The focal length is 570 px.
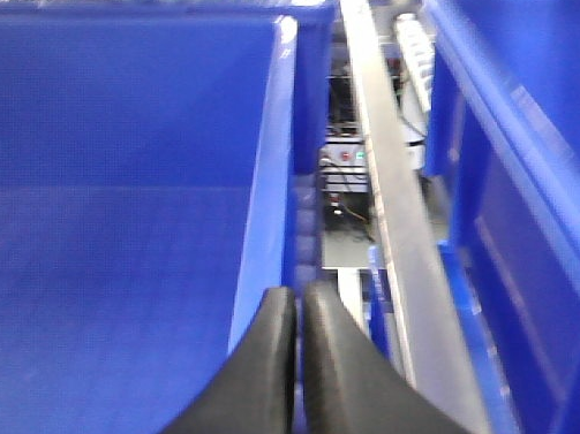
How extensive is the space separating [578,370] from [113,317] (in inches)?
11.28

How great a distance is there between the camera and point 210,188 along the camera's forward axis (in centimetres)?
50.7

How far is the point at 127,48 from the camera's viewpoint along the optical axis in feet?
1.41

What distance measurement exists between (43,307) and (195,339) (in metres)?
0.12

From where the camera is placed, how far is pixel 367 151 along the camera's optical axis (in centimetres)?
54.8

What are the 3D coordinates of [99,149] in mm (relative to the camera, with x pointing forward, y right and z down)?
(486, -163, -59)

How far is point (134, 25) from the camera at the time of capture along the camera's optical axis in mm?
419

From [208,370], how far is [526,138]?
22.5 cm

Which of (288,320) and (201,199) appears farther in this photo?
(201,199)

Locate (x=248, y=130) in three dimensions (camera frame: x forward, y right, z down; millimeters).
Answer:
(470, -35, -72)

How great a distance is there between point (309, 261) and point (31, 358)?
0.638ft

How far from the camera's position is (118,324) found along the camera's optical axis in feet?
1.26

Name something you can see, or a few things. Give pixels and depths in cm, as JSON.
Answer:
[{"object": "metal rail", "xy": [383, 181], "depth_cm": 48.8}]

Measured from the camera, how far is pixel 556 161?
226 millimetres

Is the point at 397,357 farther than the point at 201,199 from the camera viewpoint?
No

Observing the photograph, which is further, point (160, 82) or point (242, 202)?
point (242, 202)

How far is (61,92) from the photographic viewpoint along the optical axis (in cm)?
45.5

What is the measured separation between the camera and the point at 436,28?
41.0cm
